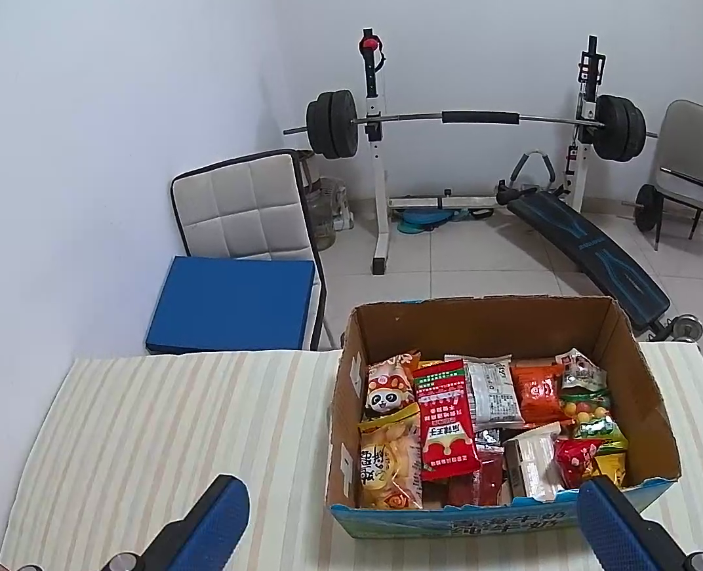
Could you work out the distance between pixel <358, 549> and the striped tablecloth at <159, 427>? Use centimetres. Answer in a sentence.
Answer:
Between pixel <358, 549> and the striped tablecloth at <159, 427>, the distance is 34.9 cm.
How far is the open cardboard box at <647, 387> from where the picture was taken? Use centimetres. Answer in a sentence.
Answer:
The camera sees the open cardboard box at <647, 387> at a depth of 32.1 cm.
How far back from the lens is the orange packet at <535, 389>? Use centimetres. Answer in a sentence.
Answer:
The scene depth at the orange packet at <535, 389> is 40.2 cm.
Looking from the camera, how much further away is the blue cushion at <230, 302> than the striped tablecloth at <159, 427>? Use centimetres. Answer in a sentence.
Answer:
With the striped tablecloth at <159, 427> set to zero depth, the blue cushion at <230, 302> sits at 49.2 cm.
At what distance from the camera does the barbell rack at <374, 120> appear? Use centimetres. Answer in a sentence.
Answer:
Looking through the camera, the barbell rack at <374, 120> is about 165.2 cm away.
